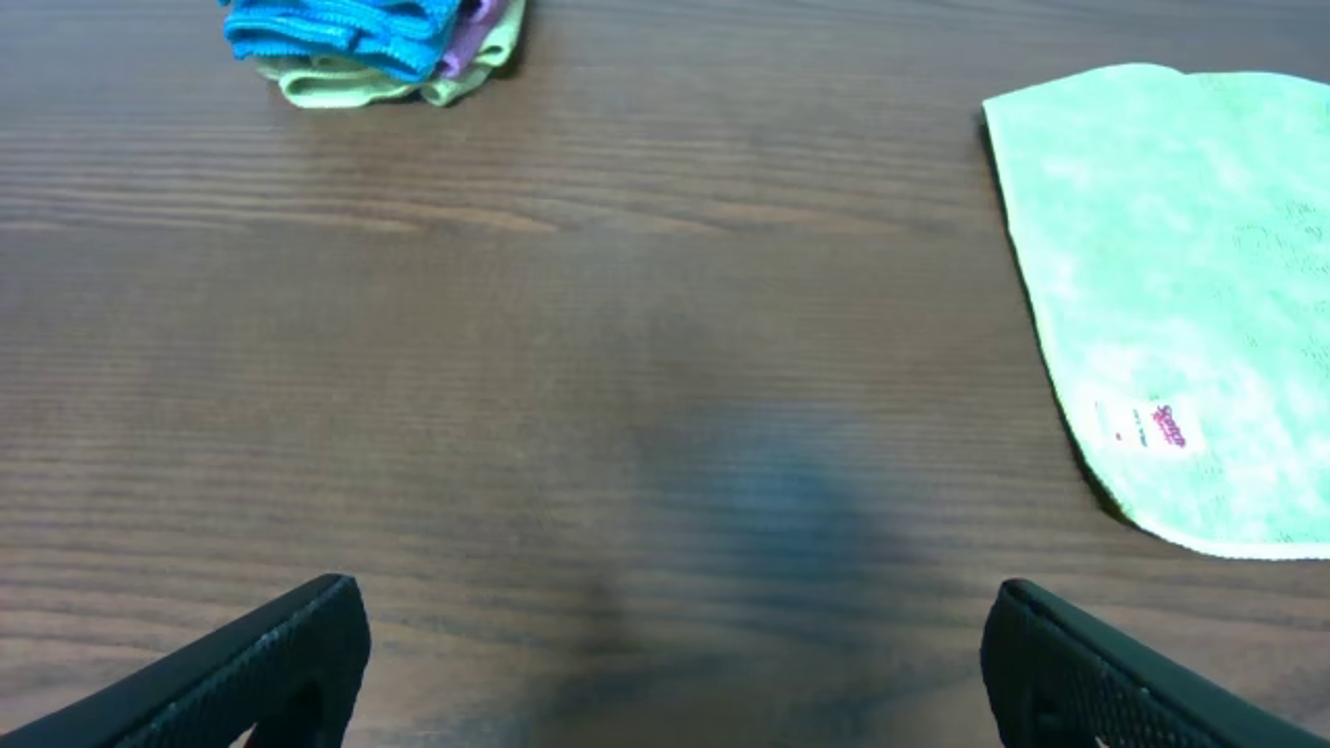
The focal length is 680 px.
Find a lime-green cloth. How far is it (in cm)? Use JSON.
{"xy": [1166, 165], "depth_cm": 34.0}
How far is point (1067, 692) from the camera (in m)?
0.076
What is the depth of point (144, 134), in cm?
33.9
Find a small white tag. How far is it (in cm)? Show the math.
Location: (1144, 426)
Endpoints: (1098, 428), (1200, 428)
Span in pixels = 1200 - 1098 = 102 px
Physical span: about 3.8 cm
Depth = focal length * physical span / span in pixels = 680 * 3.8 / 102 = 25.3 cm
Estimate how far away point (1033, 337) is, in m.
0.271
